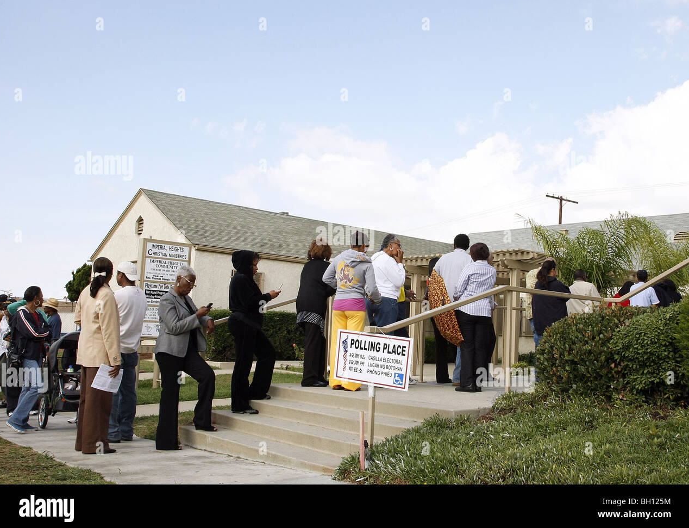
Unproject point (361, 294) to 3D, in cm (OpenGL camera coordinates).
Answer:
(21, -40, -820)

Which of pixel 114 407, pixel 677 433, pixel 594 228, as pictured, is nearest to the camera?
pixel 677 433

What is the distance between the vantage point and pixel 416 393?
7.97m

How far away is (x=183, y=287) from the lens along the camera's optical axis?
23.4 feet

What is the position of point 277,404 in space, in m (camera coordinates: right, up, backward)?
(-0.83, -1.75, -7.88)

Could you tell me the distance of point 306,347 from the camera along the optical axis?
850 centimetres

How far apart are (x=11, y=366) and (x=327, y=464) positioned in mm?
5359

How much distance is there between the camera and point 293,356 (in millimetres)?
20651

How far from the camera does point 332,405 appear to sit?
303 inches

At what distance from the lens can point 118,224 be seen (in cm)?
2682

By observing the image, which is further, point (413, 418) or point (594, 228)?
point (594, 228)

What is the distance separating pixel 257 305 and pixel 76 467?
104 inches

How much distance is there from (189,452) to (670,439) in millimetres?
4808

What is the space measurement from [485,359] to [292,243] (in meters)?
18.0

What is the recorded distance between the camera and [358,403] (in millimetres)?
7360

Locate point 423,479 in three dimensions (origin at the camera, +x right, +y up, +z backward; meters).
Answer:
(0.62, -1.69, -4.97)

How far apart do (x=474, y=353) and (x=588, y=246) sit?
854 centimetres

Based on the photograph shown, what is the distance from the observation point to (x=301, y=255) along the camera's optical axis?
24532mm

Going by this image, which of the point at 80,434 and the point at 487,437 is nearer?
the point at 487,437

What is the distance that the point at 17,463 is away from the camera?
6266 millimetres

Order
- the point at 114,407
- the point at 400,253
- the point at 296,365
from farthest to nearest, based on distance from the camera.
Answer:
the point at 296,365 → the point at 400,253 → the point at 114,407

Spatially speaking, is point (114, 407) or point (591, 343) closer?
point (591, 343)

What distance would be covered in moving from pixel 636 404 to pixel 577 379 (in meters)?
0.66
